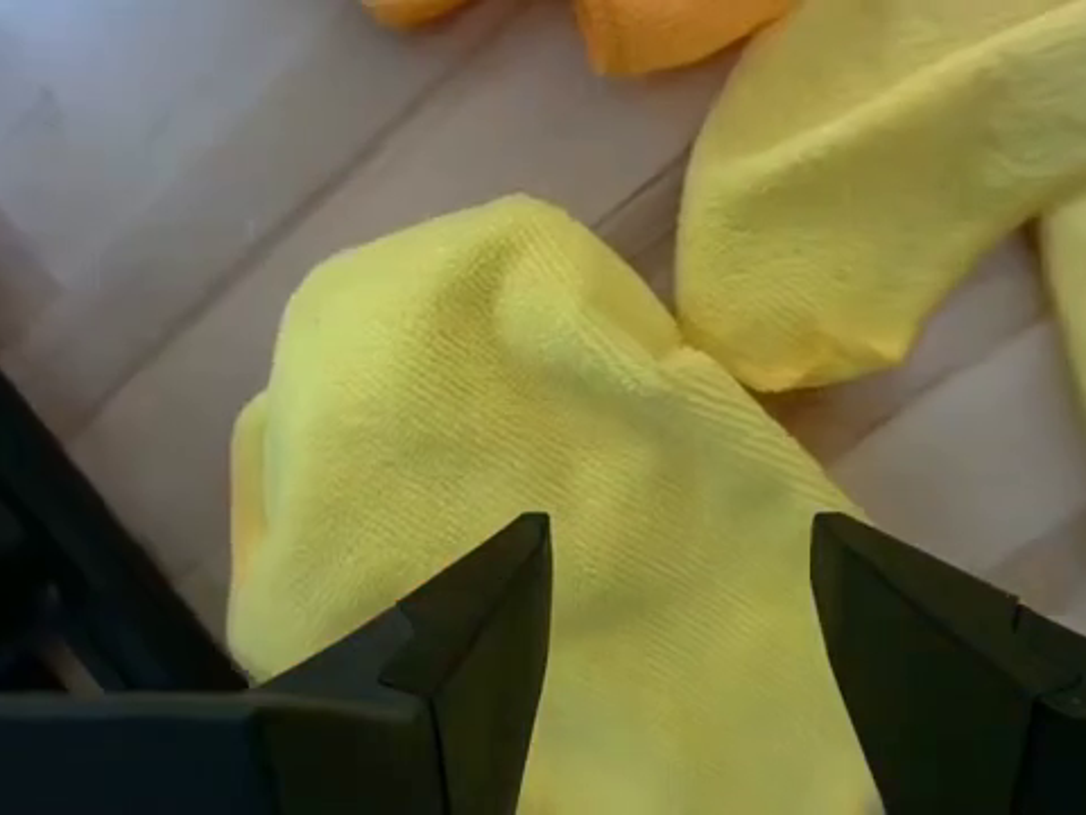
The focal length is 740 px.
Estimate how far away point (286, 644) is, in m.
0.160
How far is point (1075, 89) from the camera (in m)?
0.145
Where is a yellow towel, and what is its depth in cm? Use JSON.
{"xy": [492, 392], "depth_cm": 15.8}
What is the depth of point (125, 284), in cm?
21.2
